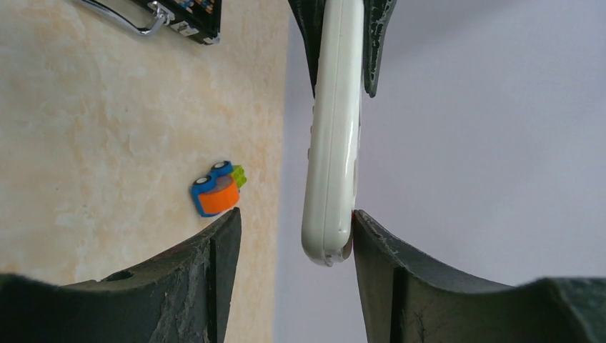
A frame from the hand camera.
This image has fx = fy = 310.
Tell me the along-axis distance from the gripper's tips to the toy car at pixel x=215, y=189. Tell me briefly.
19.5 centimeters more.
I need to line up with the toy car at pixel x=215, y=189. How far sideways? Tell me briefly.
It comes to 12.4 centimeters left.
